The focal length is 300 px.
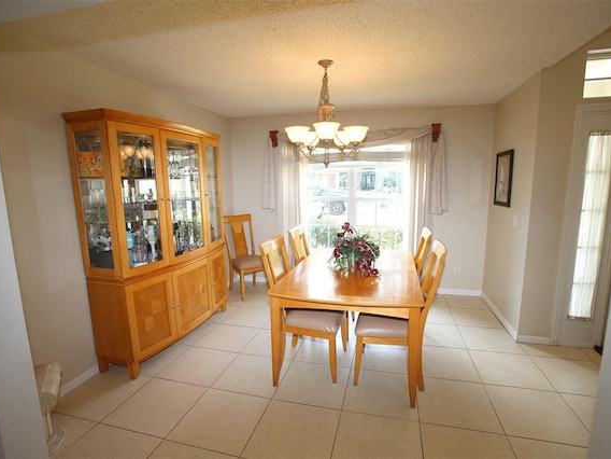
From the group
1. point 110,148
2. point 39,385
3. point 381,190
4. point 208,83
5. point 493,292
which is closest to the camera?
point 39,385

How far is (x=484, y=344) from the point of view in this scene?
265 centimetres

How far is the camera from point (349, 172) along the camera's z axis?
3.99 metres

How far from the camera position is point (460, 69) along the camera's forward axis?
7.62 ft

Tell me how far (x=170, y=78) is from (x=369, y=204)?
2650 mm

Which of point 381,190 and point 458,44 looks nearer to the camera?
point 458,44

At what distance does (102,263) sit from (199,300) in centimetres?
91

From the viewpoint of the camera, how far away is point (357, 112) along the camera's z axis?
3.69 m

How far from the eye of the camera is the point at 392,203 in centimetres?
393

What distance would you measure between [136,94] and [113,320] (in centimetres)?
192

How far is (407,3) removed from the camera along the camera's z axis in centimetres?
148

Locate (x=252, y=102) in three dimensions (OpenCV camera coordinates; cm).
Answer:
(-59, -141, 334)

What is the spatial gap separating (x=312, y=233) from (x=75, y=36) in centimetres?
312

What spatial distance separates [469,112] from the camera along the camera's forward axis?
3422mm

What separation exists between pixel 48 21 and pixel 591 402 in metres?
4.04

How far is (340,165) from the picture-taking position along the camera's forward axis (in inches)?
156

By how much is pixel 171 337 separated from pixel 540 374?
298 cm

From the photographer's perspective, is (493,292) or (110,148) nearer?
(110,148)

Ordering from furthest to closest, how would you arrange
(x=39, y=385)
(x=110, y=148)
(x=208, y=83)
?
(x=208, y=83) > (x=110, y=148) > (x=39, y=385)

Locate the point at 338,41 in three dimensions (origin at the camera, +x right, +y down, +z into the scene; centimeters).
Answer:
(21, -119, 187)

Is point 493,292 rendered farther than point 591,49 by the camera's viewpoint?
Yes

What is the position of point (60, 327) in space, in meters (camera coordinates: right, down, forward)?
(-1.70, 0.68, 2.13)

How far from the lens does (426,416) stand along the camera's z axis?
6.13 ft
